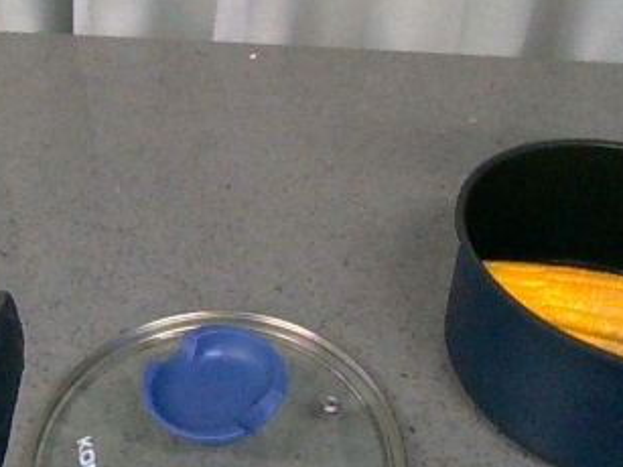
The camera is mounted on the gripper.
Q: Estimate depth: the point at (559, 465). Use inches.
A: 14.8 inches from the camera.
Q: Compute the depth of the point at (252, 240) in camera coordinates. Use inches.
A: 19.7 inches.
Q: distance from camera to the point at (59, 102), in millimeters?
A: 629 millimeters from the camera.
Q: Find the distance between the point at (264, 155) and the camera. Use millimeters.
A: Its depth is about 579 millimeters.
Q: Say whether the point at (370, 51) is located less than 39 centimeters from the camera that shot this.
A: No.
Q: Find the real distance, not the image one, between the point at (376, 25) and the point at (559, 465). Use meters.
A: I get 0.454 meters.
